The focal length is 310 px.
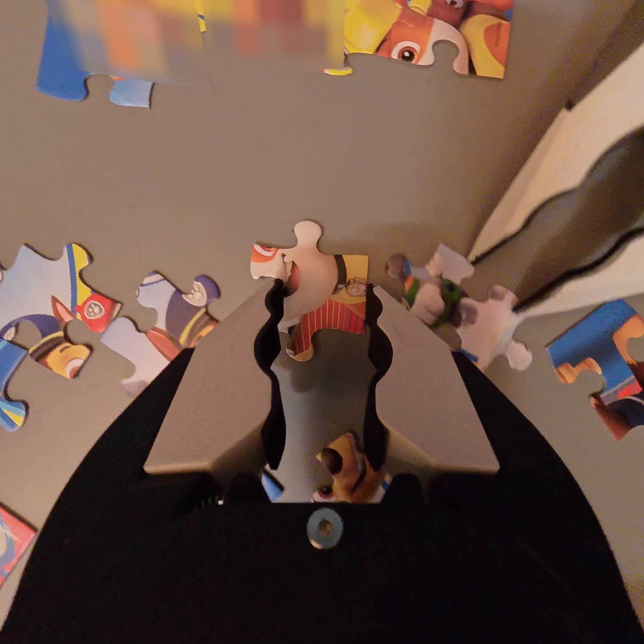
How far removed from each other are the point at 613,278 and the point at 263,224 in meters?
0.150

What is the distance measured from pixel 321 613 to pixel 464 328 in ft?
0.450

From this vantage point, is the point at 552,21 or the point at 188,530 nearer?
the point at 188,530

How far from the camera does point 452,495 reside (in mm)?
61

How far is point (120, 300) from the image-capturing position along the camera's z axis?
158mm

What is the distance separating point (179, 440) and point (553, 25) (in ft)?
0.816

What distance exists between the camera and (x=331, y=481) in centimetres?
15.4

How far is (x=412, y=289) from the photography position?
154mm

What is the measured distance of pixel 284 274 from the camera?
0.510 feet

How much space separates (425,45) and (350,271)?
0.402 feet

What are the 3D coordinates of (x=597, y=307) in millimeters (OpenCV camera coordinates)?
(140, -8, 152)

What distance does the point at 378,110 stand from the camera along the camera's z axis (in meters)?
0.155

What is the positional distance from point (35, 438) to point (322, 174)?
194 millimetres

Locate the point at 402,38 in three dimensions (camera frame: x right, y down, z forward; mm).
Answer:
(42, -146, 155)

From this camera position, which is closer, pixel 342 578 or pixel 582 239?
pixel 342 578

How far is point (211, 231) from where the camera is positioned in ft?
0.513

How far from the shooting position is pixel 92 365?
157mm

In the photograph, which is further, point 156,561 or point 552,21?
point 552,21

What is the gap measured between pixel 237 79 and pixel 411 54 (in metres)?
0.090

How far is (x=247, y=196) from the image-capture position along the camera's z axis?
156 millimetres

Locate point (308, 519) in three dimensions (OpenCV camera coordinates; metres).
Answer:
(-0.002, 0.033, 0.052)
